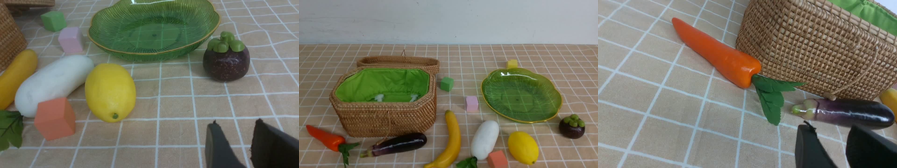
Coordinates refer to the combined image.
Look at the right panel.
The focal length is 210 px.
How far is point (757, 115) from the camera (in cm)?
27.4
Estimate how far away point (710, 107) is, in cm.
25.1
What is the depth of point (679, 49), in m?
0.30
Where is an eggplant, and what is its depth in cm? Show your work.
Pixel: (850, 112)
Opposite edges: (841, 126), (844, 99)
Apparent size = √((844 − 841)² + (126 − 99)²) = 27 px
True size ≈ 3.9 cm
Depth = focal length × true size ÷ apparent size = 210 × 3.9 ÷ 27 = 30.3 cm
